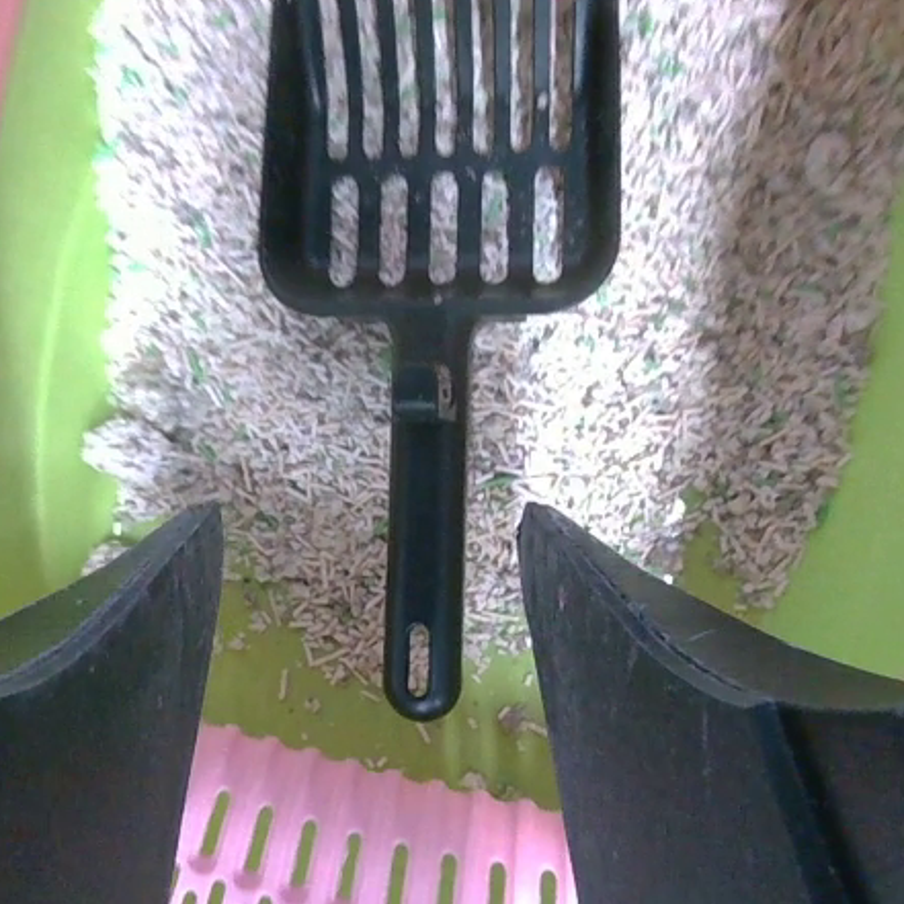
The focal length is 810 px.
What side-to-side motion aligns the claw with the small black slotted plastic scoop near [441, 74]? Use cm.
2.1 centimetres to the right

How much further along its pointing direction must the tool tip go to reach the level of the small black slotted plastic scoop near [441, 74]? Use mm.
154 millimetres

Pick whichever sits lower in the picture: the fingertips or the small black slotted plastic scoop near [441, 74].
the fingertips

